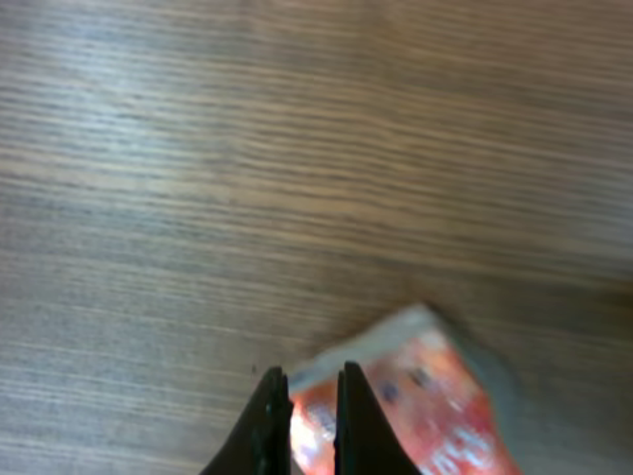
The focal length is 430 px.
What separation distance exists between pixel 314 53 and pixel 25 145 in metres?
0.097

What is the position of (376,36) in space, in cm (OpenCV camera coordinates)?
(1.8, -6.1, 12.9)

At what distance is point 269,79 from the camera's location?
0.132m

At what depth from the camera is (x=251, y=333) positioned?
0.141m

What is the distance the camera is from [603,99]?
0.423ft

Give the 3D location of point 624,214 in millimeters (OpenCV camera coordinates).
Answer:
(96, -7, 132)

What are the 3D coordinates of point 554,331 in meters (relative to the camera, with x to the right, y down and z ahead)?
(0.077, 0.030, 0.137)

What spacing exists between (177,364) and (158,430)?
25mm

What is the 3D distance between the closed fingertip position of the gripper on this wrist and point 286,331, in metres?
0.046

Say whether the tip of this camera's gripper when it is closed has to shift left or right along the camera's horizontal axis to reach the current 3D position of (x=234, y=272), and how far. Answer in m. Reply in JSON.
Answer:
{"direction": "left", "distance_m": 0.026}

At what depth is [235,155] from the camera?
0.135m

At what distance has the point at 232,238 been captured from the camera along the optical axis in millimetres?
138

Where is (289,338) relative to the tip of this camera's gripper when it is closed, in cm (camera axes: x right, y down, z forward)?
(-0.8, -0.1, 4.5)

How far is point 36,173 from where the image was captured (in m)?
0.138

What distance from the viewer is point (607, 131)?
0.426 ft

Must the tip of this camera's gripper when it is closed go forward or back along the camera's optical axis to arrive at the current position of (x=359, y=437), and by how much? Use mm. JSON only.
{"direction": "back", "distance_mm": 29}

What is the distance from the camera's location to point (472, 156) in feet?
0.434

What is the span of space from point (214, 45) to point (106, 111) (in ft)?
0.132

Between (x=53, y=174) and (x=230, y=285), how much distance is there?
68 millimetres

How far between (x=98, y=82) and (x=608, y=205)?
0.539ft

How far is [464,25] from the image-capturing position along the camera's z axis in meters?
0.128

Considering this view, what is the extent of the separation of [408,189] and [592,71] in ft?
0.214
